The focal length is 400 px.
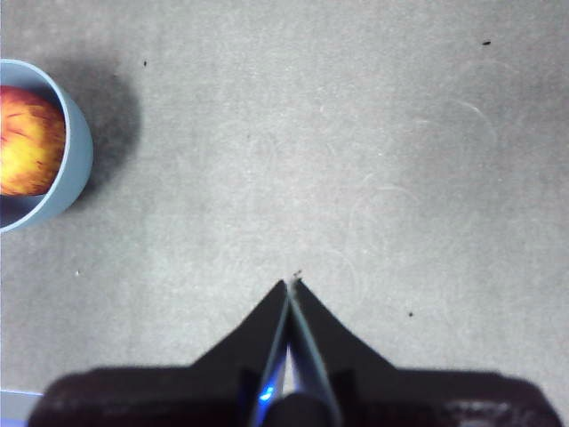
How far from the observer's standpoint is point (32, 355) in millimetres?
309

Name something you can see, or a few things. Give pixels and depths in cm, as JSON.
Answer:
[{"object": "bowl", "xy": [76, 152], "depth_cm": 26.4}]

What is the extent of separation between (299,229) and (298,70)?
115 millimetres

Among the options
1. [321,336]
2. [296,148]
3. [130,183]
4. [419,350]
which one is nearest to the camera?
[321,336]

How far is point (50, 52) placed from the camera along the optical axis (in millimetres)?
333

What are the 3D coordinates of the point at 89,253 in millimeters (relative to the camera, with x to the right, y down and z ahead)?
(-155, 32, 308)

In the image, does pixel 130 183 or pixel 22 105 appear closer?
pixel 22 105

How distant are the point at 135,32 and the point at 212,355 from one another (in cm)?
31.1

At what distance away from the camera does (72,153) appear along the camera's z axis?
0.259 meters

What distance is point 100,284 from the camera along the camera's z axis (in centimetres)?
30.4

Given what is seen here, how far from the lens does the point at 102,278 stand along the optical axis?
304 mm

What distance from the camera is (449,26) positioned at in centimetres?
27.3

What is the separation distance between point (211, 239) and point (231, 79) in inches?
4.73

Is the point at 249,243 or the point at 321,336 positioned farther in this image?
the point at 249,243

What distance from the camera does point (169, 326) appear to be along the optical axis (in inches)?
11.45

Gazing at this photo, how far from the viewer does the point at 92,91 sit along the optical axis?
0.322 meters

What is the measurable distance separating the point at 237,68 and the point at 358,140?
10.7cm

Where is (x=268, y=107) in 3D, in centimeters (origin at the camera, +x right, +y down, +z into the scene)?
(-1.7, -7.7, 29.2)
